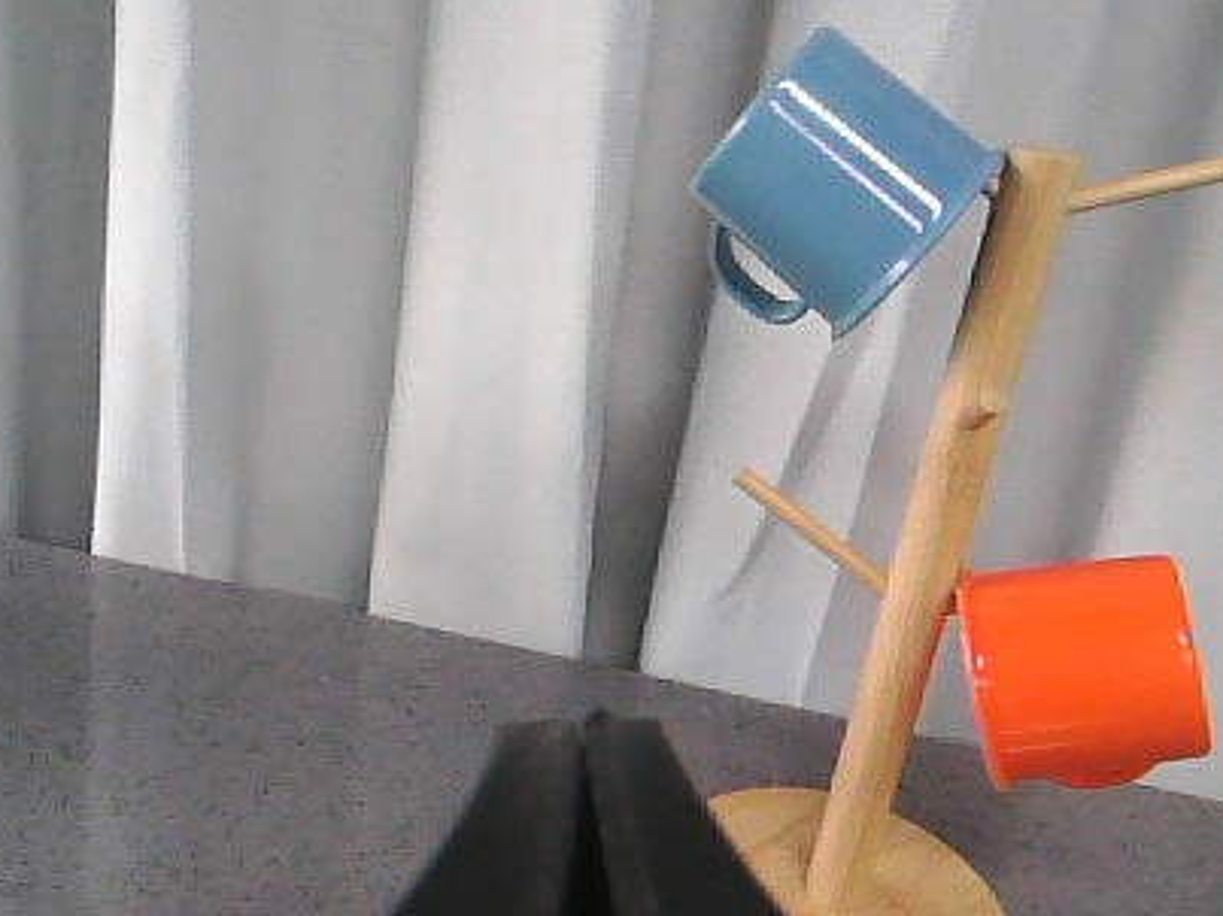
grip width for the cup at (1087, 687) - 6.9 cm
